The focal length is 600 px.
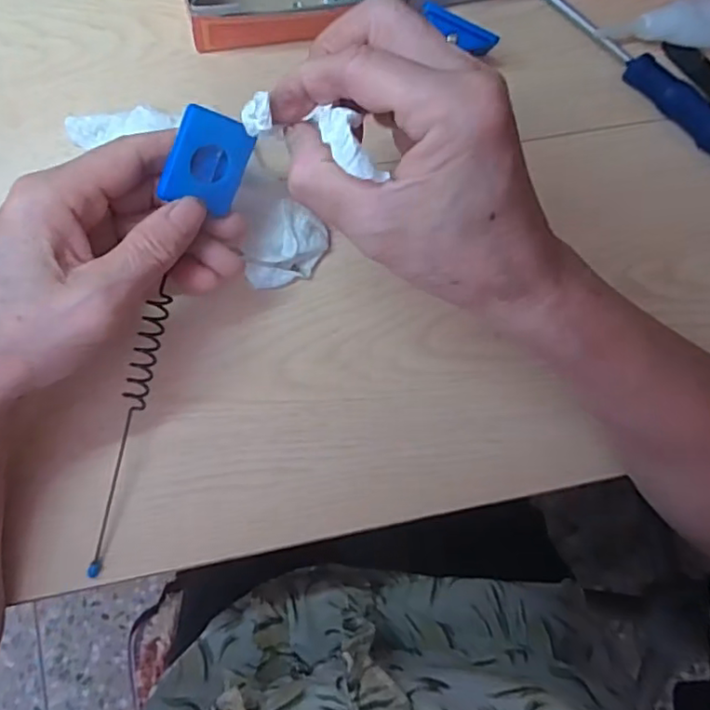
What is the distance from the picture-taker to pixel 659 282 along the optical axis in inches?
13.99

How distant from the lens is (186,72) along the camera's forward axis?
310 mm

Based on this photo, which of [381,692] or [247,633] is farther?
[247,633]

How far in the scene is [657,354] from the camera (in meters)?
0.27

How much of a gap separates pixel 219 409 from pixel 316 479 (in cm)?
6.5

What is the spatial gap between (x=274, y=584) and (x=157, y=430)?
182 millimetres

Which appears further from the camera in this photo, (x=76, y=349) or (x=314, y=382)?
(x=314, y=382)

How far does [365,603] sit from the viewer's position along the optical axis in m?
0.42

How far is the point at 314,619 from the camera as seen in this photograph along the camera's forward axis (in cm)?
42.7

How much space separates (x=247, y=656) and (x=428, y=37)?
39.1cm

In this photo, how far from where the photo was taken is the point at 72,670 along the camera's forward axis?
982mm

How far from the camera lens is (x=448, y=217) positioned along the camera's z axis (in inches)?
8.42

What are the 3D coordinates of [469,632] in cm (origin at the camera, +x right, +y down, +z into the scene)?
(7.1, 17.6, 42.0)

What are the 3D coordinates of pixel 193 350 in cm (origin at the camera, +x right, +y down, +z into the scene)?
(-8.8, -0.4, 31.5)

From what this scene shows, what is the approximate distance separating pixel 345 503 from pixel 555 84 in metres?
0.27

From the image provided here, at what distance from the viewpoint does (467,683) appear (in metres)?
0.31

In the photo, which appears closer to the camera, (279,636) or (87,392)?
(87,392)

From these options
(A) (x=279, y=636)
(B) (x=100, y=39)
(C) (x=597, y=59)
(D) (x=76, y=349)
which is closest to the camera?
(D) (x=76, y=349)

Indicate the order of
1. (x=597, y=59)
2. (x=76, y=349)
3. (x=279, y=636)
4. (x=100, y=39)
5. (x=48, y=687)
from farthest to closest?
(x=48, y=687)
(x=279, y=636)
(x=597, y=59)
(x=100, y=39)
(x=76, y=349)

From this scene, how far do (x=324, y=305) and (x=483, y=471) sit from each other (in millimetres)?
126

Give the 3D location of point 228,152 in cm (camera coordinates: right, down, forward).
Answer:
(-5.8, -9.2, 25.7)

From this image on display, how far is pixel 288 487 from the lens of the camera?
13.02 inches

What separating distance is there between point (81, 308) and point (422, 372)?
0.609 ft
